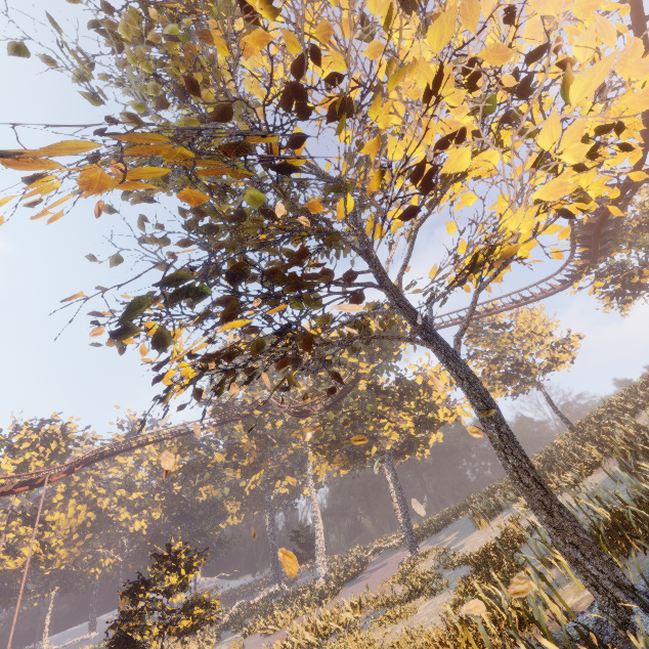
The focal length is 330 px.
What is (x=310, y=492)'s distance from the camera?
44355 millimetres

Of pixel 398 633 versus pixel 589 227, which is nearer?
pixel 398 633

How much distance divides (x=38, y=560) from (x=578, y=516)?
2230 inches

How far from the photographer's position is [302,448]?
5349cm

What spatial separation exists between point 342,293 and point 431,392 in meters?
22.4

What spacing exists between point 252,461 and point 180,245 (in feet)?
153

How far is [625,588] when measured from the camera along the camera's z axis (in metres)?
4.79

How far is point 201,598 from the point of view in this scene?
21.0m

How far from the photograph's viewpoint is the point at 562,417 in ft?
95.8

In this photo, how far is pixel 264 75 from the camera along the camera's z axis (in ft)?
31.1

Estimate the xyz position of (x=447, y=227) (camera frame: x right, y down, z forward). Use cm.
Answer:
(355, -278, 940)

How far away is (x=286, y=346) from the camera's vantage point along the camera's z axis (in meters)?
7.82

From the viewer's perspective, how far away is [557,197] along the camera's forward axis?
5229mm

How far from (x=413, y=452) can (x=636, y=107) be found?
101ft

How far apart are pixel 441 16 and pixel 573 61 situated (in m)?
2.85

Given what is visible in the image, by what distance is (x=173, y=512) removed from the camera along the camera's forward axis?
56.3 m

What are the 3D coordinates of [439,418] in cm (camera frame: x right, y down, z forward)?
(1010, 820, 2867)

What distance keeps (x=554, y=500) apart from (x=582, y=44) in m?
6.60

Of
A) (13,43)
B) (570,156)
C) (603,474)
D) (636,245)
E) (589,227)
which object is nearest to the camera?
(13,43)

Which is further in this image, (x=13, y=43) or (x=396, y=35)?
(x=396, y=35)

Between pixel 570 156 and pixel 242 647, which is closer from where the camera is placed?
pixel 570 156

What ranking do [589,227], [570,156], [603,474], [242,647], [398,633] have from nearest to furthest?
[570,156] < [398,633] < [603,474] < [589,227] < [242,647]

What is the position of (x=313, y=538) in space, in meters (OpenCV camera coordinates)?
(-1.39, 27.92, 42.67)
